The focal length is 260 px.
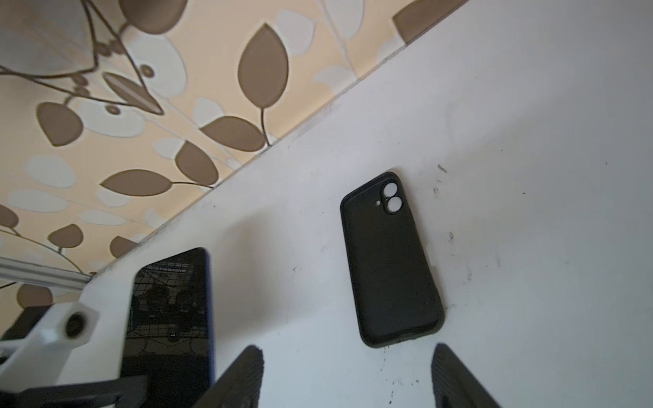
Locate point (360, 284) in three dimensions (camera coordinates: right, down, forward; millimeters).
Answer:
(34, 72, 251)

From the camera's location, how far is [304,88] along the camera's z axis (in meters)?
0.429

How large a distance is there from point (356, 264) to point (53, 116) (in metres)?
0.491

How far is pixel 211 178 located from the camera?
1.797ft

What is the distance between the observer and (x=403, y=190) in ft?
0.873

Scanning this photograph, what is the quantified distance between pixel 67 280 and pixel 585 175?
1038 millimetres

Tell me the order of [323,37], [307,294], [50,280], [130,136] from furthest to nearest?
[50,280]
[130,136]
[323,37]
[307,294]

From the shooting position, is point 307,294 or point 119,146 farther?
point 119,146

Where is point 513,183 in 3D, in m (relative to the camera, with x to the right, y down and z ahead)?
(0.156, -0.016, 0.210)

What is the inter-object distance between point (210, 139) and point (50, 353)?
33.2cm

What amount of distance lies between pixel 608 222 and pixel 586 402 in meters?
0.107

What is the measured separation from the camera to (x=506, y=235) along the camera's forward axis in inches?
7.82

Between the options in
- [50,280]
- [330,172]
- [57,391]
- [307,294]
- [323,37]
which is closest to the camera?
[57,391]

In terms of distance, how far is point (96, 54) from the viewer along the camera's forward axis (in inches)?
14.36

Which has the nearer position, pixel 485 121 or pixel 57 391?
pixel 57 391

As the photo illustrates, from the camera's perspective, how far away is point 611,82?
197mm

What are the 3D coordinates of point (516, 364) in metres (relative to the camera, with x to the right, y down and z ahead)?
(0.126, 0.100, 0.165)

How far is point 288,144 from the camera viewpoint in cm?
43.5

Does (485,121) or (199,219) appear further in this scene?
(199,219)

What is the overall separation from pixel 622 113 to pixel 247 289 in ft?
1.314

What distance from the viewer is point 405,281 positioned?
8.88 inches

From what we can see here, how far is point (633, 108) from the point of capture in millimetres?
182

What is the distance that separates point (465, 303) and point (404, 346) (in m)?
0.058
